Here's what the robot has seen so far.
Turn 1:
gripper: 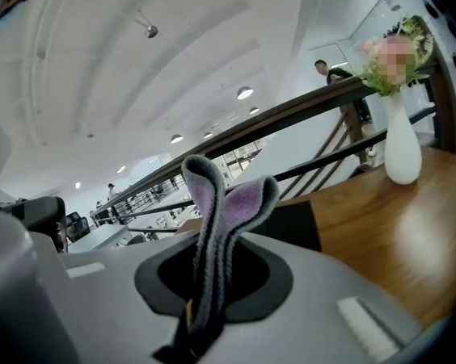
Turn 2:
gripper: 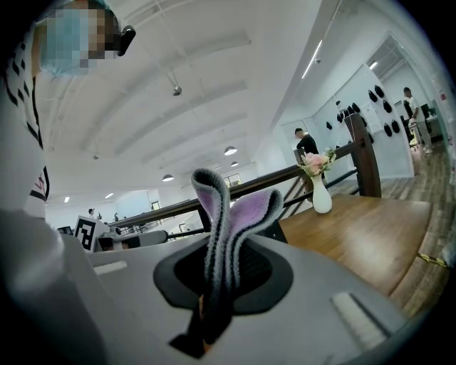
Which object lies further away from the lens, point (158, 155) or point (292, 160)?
point (158, 155)

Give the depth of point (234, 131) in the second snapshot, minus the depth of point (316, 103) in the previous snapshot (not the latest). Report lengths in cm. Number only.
494

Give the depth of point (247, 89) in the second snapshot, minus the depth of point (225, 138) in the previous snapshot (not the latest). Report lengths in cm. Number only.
273

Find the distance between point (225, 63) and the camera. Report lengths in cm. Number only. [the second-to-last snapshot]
313

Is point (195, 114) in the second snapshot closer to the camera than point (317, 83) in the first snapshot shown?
No.

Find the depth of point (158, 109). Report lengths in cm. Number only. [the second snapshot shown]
296

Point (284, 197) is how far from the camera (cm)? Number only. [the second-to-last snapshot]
179

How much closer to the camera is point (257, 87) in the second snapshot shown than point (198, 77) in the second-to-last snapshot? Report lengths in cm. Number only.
90

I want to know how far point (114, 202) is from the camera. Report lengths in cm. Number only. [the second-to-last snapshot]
114

